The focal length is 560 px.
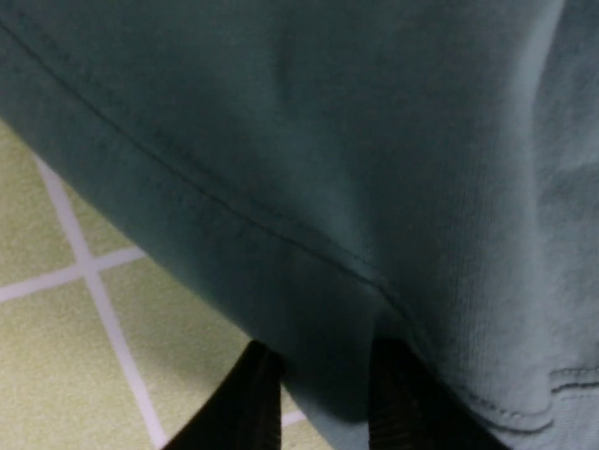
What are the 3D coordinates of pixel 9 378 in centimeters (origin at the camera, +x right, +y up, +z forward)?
(-5.7, -3.0, 11.1)

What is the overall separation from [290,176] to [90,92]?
0.122 feet

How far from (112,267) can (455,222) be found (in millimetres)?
64

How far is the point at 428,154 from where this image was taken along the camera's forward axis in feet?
0.314

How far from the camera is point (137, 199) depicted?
10.3cm

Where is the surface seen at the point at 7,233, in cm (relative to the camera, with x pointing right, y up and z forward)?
(-5.3, -0.2, 10.4)

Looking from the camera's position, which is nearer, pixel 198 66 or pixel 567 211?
pixel 198 66

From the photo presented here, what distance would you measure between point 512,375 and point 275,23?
3.00 inches

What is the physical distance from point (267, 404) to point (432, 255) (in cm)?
3.8

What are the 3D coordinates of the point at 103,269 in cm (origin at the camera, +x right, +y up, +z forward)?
(-3.7, -0.8, 10.8)

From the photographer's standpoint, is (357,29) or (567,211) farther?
(567,211)

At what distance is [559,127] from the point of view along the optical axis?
0.114 m

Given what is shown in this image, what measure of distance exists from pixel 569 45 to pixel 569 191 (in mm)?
30

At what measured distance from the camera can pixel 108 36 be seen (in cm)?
9.6

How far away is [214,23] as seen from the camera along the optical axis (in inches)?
3.82

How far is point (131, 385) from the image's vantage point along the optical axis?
0.116m

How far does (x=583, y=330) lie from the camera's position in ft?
0.424

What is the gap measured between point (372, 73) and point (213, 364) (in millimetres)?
66

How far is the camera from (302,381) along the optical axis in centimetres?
11.3

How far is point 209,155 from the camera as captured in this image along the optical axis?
0.336 feet
